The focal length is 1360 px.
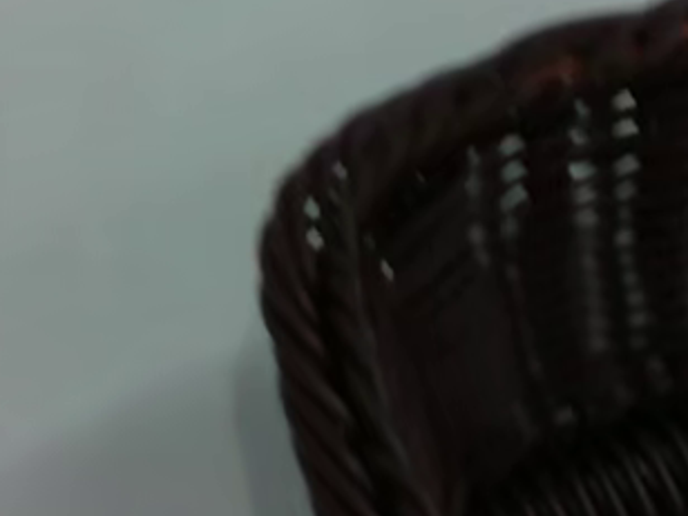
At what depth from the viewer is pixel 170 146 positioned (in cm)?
42.8

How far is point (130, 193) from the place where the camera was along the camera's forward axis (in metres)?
0.420

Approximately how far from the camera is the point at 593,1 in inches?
17.31

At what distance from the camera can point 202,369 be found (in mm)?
387

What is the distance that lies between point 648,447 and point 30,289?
0.181 m

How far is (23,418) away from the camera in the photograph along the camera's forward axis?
38.2cm

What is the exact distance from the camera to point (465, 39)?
1.441ft

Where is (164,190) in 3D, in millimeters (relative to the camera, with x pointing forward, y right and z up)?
(420, -56, 21)

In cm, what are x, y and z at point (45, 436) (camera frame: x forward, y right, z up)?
(37.8, -8.4, -5.0)

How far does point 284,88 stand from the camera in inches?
17.18

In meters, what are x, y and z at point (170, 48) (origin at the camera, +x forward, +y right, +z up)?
(0.449, -0.058, 0.070)

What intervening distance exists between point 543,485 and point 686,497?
0.034 m

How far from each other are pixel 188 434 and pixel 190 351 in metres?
0.026

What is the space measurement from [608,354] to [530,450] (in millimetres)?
33

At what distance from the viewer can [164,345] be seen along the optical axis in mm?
392

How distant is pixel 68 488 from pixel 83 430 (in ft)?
0.057

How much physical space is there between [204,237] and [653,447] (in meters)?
0.141

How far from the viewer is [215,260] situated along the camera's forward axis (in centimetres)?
40.6

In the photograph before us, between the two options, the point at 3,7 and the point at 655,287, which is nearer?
the point at 655,287
